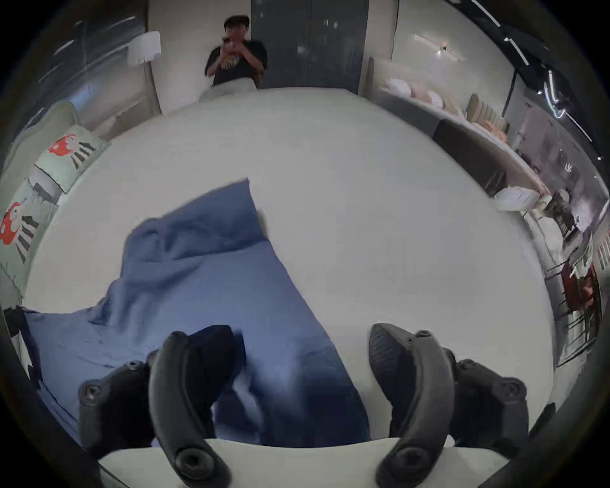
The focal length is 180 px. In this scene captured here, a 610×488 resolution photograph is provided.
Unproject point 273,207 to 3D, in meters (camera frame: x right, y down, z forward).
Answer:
(-0.033, -0.039, 0.182)

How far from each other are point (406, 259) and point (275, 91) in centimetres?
98.0

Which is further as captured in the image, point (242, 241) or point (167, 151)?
point (167, 151)

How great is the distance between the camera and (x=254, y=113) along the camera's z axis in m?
0.399

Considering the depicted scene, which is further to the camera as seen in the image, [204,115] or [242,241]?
[204,115]

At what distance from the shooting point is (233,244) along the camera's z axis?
14.8cm

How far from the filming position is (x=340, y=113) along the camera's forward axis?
419mm

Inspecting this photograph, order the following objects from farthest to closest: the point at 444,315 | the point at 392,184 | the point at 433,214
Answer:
the point at 392,184 → the point at 433,214 → the point at 444,315

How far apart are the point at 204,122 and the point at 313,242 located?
50.1 centimetres

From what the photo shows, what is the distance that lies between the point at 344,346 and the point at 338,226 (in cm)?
10.6

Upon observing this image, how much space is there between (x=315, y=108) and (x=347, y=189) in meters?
0.411

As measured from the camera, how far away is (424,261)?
5.98 inches

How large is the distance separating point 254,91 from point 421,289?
106.0 centimetres

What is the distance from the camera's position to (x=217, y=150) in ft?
0.860

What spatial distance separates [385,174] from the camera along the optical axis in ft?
0.766

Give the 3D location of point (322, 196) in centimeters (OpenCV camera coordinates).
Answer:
(1.9, -5.4, 19.5)

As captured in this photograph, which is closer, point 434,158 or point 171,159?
point 171,159

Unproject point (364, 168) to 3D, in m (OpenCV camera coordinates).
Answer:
(0.086, -0.110, 0.237)

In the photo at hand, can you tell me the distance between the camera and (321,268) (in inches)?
5.68

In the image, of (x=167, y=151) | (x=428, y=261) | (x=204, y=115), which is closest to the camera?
(x=428, y=261)

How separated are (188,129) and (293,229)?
0.467 meters

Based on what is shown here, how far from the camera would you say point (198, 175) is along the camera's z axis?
0.216 metres

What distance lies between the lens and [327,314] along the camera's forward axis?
0.123 m
